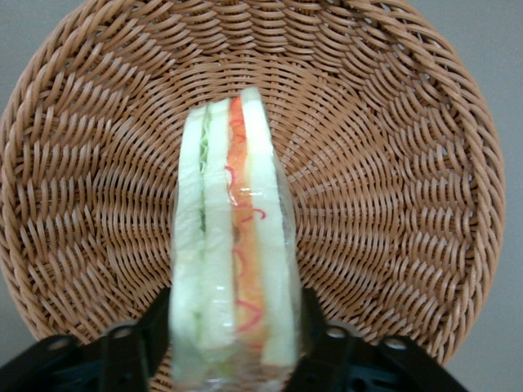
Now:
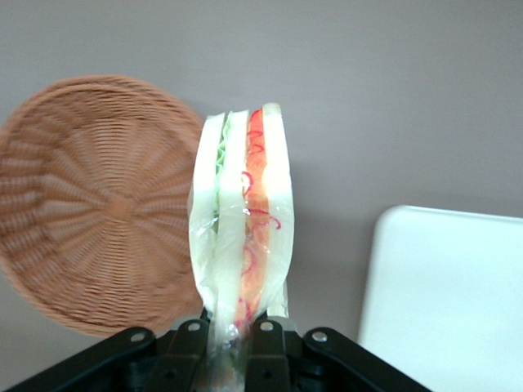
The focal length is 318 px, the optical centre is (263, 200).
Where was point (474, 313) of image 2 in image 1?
out of view
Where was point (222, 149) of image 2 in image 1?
moved
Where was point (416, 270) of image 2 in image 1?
out of view
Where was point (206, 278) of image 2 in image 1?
moved
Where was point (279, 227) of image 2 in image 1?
moved
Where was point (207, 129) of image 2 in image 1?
moved
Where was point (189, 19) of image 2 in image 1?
out of view
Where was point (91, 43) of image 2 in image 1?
out of view
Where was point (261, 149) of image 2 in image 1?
moved
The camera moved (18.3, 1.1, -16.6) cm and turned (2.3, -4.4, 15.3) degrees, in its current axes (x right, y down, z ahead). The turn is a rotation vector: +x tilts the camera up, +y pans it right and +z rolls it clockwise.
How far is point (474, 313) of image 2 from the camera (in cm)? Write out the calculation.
Match in image 1: out of view, so can't triangulate
Estimated depth ≈ 39.0 cm
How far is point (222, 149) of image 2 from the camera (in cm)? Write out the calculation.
Match in image 1: it moved, so can't triangulate
Estimated depth ≈ 17.0 cm
